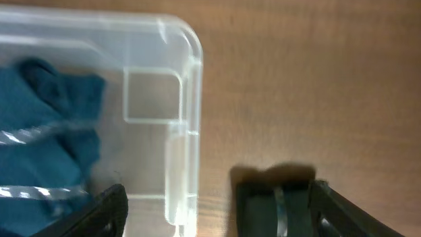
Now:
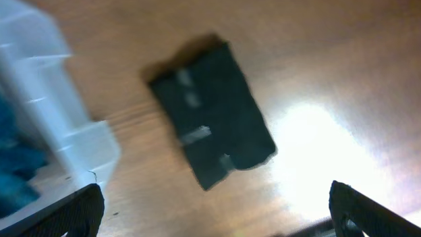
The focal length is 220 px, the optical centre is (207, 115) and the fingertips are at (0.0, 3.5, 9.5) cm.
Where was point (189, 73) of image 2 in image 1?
[284, 197]
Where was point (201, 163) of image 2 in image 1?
out of view
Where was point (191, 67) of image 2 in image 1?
[289, 194]
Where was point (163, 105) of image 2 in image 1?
[239, 213]
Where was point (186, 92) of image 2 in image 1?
[278, 218]
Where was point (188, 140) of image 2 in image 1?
out of view
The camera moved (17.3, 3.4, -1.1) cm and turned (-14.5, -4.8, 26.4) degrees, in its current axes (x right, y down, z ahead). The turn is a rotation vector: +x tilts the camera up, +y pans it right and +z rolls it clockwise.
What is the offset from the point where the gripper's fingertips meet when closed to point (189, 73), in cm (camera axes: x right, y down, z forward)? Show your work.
Same point in image 1: (284, 197)
Lens distortion: small
Without the rotation = (284, 197) rotated by (14.5, 4.8, -26.4) degrees = (318, 96)
Disparity in x = 318 − 189 = 129 px
Pixels from centre = 318 − 207 = 111 px
Depth = (focal length × move right − pixels from centre × move ahead) ÷ disparity = (220 × 17.3 − 111 × (-1.1)) ÷ 129 = (3806 − (-122.1)) ÷ 129 = 3928.1 ÷ 129 = 30.5 cm
Right of the camera = (x − centre x) × depth ÷ focal length = (189 − 207) × 30.5 ÷ 220 = -2.5 cm
Down from the camera = (y − centre y) × depth ÷ focal length = (73 − 115) × 30.5 ÷ 220 = -5.8 cm
Offset = (right, down, depth) − fingertips = (-2.5, -5.8, 30.5) − (0.0, 3.5, 9.5) = (-2.5, -9.3, 21.0) cm
Between the fingers? no
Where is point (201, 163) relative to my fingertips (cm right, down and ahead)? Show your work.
Same point in image 1: out of view, so can't triangulate
Depth ≈ 34.5 cm
Right of the camera = (x − centre x) × depth ÷ focal length = (201 − 207) × 34.5 ÷ 220 = -0.9 cm
Down from the camera = (y − centre y) × depth ÷ focal length = (163 − 115) × 34.5 ÷ 220 = 7.5 cm
Offset = (right, down, depth) − fingertips = (-0.9, 7.5, 34.5) − (0.0, 3.5, 9.5) = (-0.9, 4.0, 25.0) cm
Between the fingers? no
